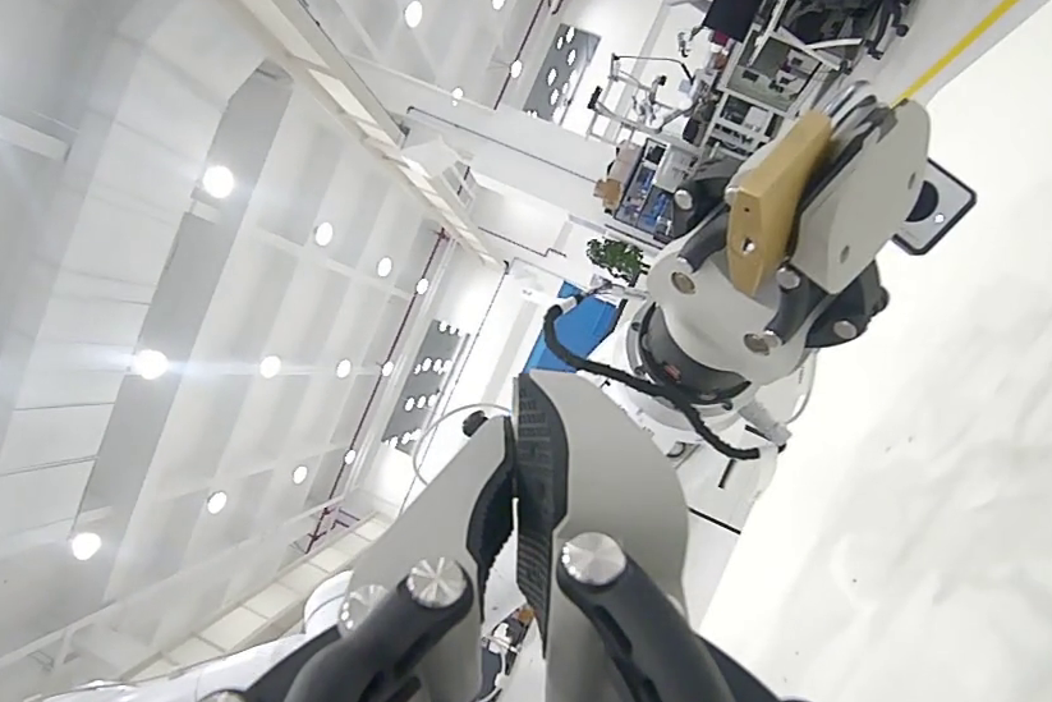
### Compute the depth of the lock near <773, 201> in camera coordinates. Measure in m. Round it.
0.17

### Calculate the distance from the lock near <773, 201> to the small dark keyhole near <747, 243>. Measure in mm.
16

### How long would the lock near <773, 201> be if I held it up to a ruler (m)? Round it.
0.05

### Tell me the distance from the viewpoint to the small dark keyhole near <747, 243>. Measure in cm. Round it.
18

